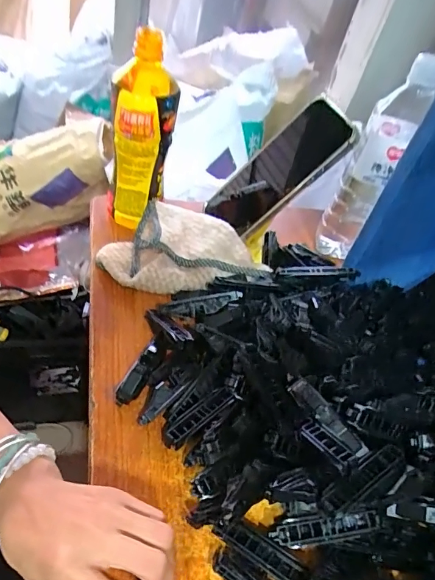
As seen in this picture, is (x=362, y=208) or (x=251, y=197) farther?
(x=251, y=197)

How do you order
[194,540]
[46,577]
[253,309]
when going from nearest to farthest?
[46,577], [194,540], [253,309]

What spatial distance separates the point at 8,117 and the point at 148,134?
2.881 feet

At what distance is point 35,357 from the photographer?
28.93 inches

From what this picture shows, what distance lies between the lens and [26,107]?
3.756 feet

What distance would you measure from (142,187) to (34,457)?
0.326m

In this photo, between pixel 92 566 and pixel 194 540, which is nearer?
pixel 92 566

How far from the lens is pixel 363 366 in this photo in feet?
1.235

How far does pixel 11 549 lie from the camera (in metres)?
0.221

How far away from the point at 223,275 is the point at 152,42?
0.221 m

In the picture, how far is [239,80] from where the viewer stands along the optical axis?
1280mm

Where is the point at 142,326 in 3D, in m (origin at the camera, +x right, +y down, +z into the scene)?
(-0.076, 0.038, 0.420)

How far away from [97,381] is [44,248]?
0.631 metres

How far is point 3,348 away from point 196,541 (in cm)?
55.8

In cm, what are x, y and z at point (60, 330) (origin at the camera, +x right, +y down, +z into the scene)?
(-29.1, 7.6, 75.1)

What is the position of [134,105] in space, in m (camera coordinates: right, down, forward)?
(-0.084, -0.178, 0.449)

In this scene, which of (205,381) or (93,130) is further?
(93,130)

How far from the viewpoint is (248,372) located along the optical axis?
338mm

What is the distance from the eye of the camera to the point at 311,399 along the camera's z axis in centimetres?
32.7

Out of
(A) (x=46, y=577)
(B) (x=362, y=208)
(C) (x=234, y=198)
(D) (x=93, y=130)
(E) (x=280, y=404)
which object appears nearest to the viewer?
(A) (x=46, y=577)

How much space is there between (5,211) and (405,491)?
0.730 meters

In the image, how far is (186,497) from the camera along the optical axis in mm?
300

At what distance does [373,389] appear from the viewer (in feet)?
1.140
